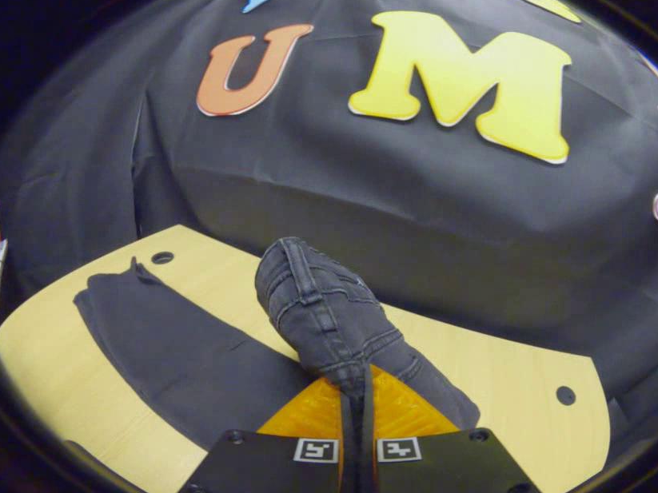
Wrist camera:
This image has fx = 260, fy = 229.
The camera sees the point at column 357, row 207 at a depth of 0.40 meters.
Seen from the camera, the point at column 273, row 134 lies at a depth of 0.42 meters.
The camera sees the point at column 344, row 143 at a depth of 0.37 meters.
The point at column 482, row 189 appears at a camera distance of 0.31 meters.
In camera coordinates, the point at column 293, row 85 has a depth of 0.37 meters.
The z-distance from the camera to the point at column 194, row 134 is 0.45 meters.
In this image, the depth of the point at column 540, row 314 is roughly 0.35 meters.
